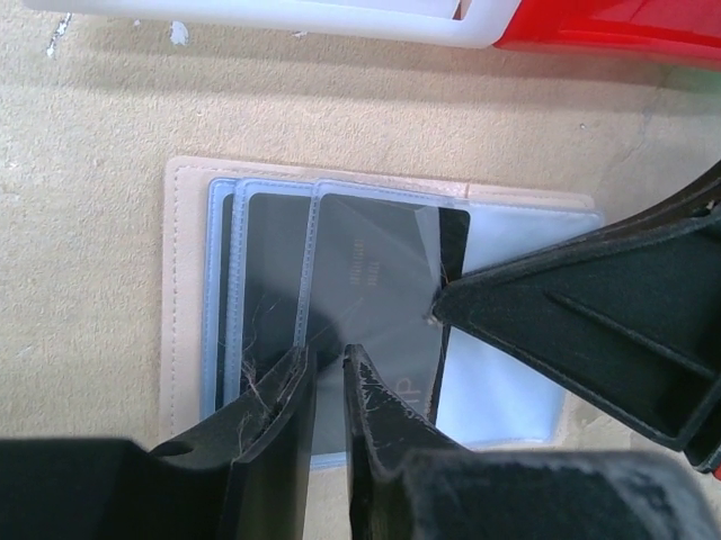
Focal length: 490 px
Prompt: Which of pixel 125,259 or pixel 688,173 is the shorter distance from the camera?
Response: Out of pixel 125,259 and pixel 688,173, closest to the camera is pixel 125,259.

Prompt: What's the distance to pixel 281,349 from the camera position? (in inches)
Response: From the lens, pixel 281,349 is about 6.2 inches away.

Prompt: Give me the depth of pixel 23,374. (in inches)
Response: The distance from the camera to pixel 23,374 is 5.2 inches.

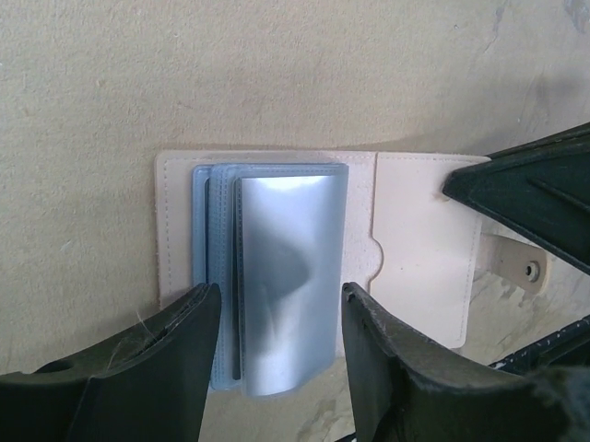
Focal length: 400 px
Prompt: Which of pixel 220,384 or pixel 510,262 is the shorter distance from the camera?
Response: Out of pixel 220,384 and pixel 510,262, closest to the camera is pixel 220,384.

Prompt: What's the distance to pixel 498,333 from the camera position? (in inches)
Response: From the lens, pixel 498,333 is about 11.3 inches away.

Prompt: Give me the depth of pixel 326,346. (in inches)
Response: The distance from the camera to pixel 326,346 is 7.3 inches.

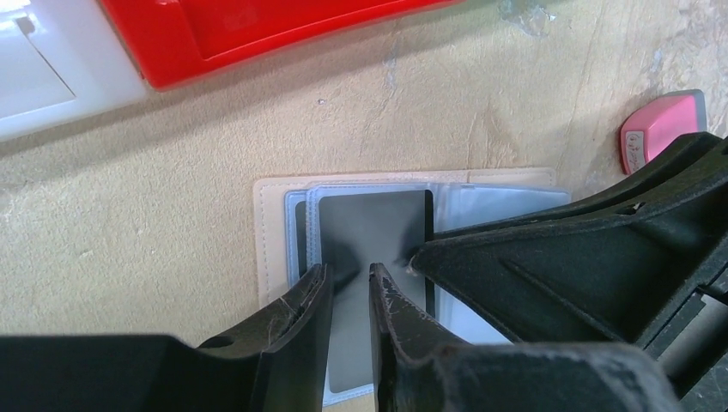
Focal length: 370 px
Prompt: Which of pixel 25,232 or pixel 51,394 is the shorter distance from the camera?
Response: Out of pixel 25,232 and pixel 51,394, closest to the camera is pixel 51,394.

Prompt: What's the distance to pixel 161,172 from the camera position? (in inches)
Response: From the lens, pixel 161,172 is about 5.2 inches away.

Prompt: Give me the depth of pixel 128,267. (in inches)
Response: The distance from the camera to pixel 128,267 is 5.2 inches.

